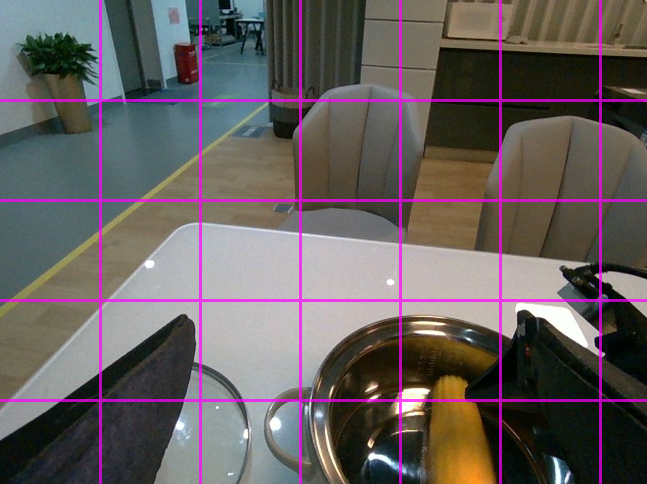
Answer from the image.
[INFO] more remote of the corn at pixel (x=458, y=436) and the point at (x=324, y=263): the point at (x=324, y=263)
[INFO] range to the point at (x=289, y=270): 75.8 centimeters
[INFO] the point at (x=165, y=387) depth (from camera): 8.4 centimeters
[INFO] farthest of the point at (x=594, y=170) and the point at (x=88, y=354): the point at (x=594, y=170)
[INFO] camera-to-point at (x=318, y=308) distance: 66.2 centimeters
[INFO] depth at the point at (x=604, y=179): 110.9 centimeters
